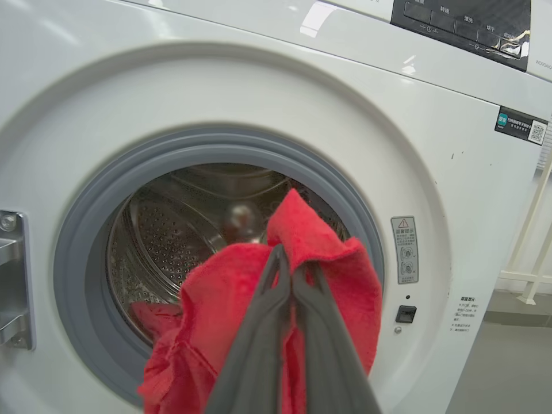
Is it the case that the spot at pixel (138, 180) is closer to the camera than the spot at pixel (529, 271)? Yes
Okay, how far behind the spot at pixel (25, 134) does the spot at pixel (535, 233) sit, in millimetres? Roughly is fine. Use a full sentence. The depth gap between the spot at pixel (25, 134) and the farther spot at pixel (535, 233) is 901 millimetres.
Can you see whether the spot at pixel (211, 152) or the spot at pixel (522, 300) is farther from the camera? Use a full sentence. Depth comparison of the spot at pixel (211, 152) and the spot at pixel (522, 300): the farther is the spot at pixel (522, 300).
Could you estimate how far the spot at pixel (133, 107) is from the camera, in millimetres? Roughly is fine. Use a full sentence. The distance from the camera to the spot at pixel (133, 107) is 221 millimetres.
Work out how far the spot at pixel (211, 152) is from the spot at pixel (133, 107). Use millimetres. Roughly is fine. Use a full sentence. The spot at pixel (211, 152) and the spot at pixel (133, 107) sit about 67 millimetres from each other.
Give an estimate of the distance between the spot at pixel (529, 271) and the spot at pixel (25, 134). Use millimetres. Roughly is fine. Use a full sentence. The vector from the spot at pixel (529, 271) to the spot at pixel (25, 134) has a length of 1680 millimetres.
